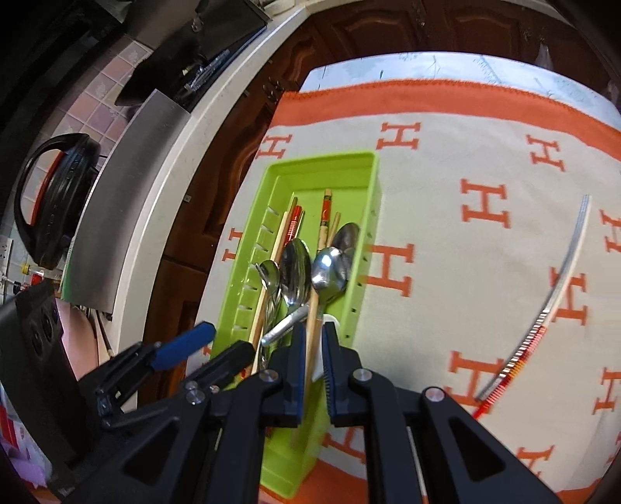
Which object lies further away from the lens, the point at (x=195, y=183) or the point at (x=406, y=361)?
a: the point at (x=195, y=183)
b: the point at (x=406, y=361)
a
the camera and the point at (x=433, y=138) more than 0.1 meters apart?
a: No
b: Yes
b
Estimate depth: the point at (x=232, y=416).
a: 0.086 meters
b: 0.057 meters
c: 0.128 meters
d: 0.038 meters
b
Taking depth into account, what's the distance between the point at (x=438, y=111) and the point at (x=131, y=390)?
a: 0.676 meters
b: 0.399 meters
b
